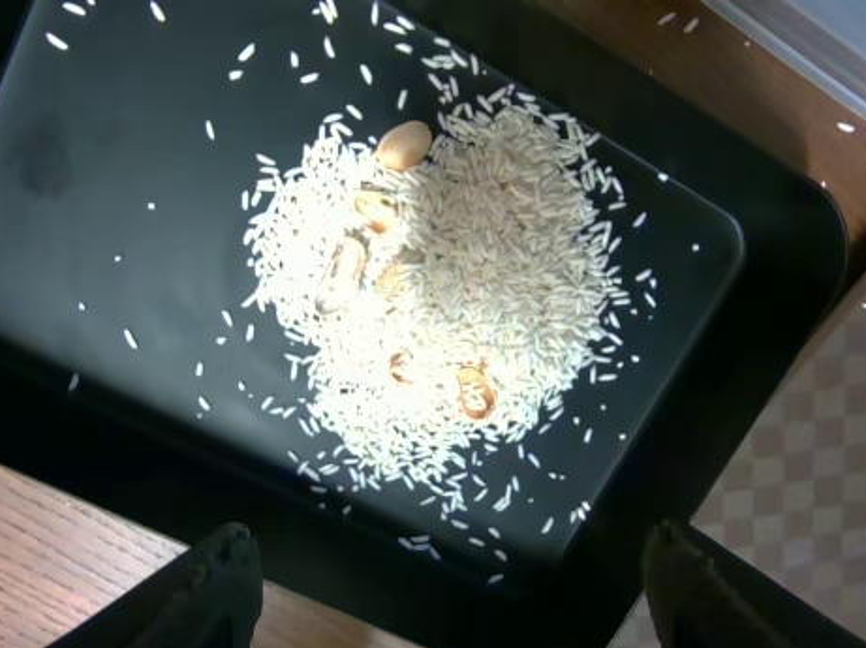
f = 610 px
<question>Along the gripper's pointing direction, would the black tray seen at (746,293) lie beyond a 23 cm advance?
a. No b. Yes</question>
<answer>a. No</answer>
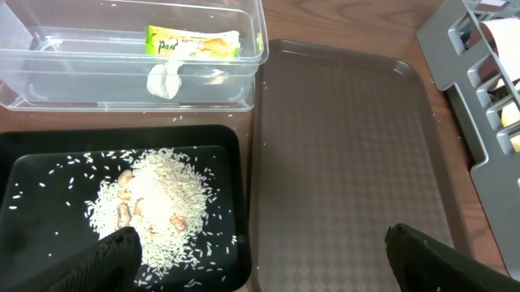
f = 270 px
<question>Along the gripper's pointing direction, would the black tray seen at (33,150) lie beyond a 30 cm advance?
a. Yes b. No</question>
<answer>b. No</answer>
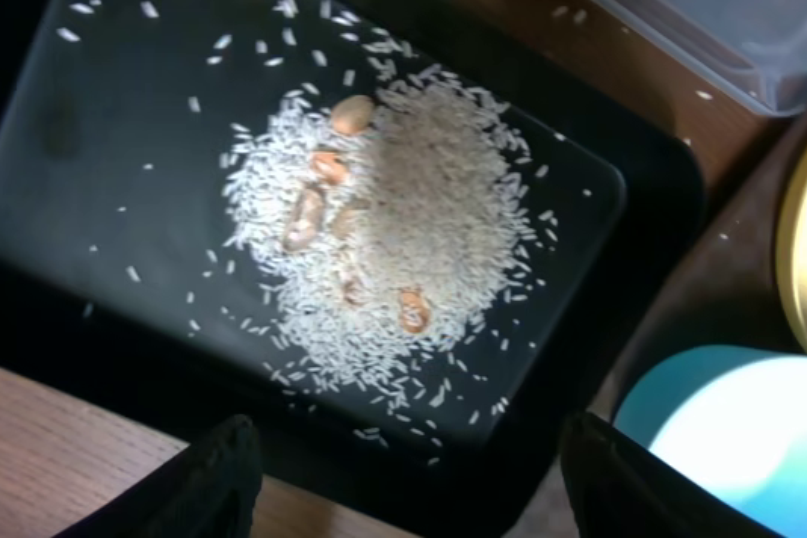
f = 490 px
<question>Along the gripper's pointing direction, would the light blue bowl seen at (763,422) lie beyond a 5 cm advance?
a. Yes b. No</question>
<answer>a. Yes</answer>
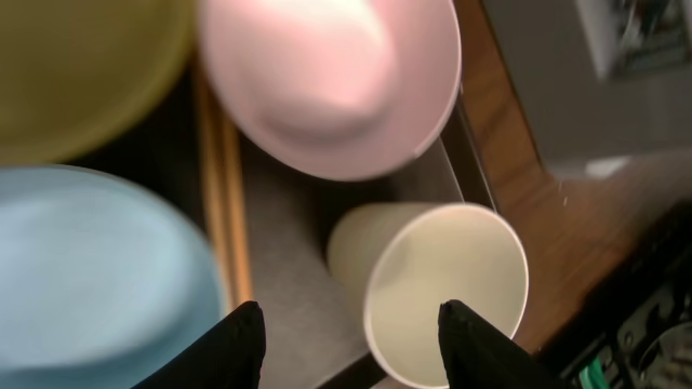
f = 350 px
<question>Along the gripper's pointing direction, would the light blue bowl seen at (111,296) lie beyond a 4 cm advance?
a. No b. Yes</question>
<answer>b. Yes</answer>
